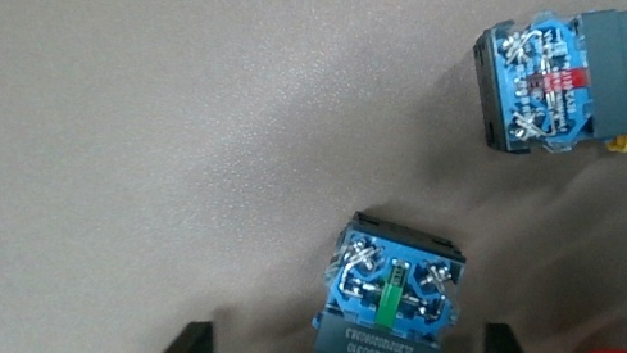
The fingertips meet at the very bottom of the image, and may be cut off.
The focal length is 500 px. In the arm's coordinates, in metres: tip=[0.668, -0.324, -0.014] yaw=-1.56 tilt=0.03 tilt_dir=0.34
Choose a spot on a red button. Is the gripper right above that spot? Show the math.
Red button: pixel (385, 330)
Where the gripper would land: (349, 337)
Gap right in the image: about 0.012 m
Gap up in the image: about 0.016 m
Image right, in the arm's axes = (cos(yaw), sin(yaw)) = (cos(-1.56), sin(-1.56)) = (0.011, -1.000)
Image up, in the arm's axes = (-sin(yaw), cos(yaw)) = (1.000, 0.011)
Move = gap right * image right + gap up * image up = 0.012 * (0.011, -1.000) + 0.016 * (1.000, 0.011) = (0.016, -0.012) m
Goal = tip + move = (0.668, -0.324) + (0.016, -0.012) = (0.684, -0.336) m
Distance to move = sqrt(0.016^2 + (-0.012)^2) = 0.02000 m
Lined up (within 0.02 m)? 0.02000 >= 0.02, so no
